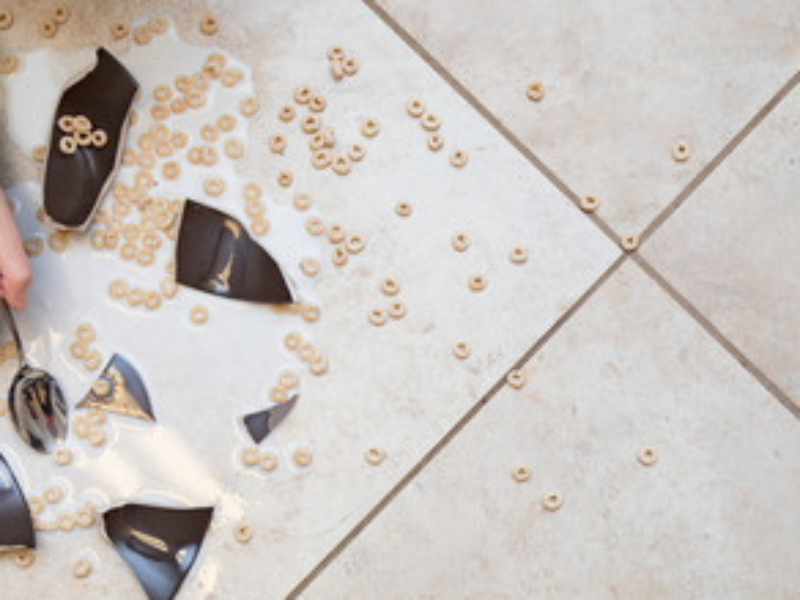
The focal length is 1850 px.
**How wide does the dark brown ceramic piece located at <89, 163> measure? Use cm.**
4.1

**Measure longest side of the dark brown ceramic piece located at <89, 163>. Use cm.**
10.2

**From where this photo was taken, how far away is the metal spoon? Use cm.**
105.3

